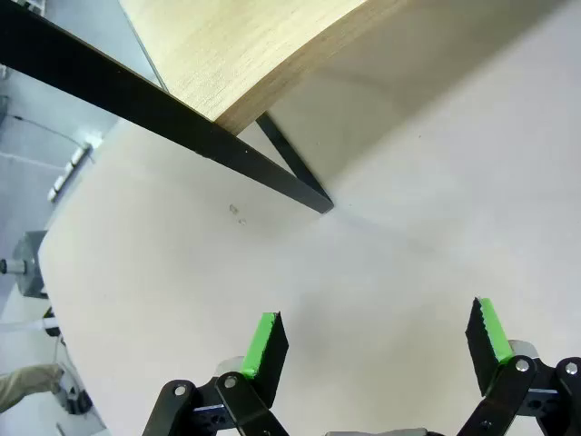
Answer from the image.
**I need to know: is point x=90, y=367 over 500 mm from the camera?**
No.

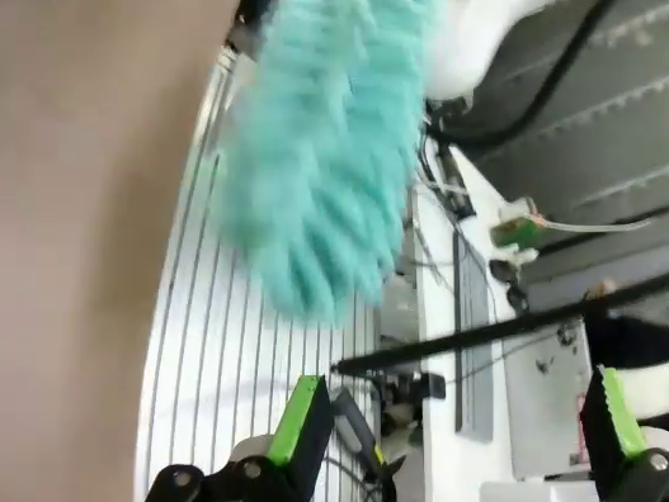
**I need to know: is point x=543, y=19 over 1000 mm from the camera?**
Yes.

